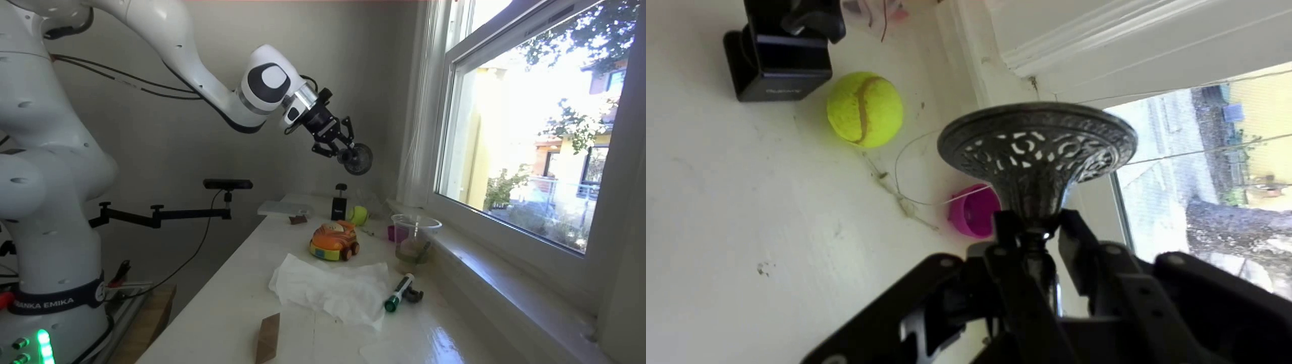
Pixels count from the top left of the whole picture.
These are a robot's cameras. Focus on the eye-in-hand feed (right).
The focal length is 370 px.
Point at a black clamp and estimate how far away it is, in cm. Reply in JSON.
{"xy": [787, 55], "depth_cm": 24.5}
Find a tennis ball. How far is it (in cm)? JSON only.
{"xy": [865, 109], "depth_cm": 30.2}
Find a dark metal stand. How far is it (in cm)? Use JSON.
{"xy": [1044, 136], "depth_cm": 14.7}
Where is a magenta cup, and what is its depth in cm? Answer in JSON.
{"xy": [974, 212], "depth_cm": 42.4}
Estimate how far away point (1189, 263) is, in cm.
11.8
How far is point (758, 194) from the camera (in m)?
0.29
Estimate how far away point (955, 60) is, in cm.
42.9
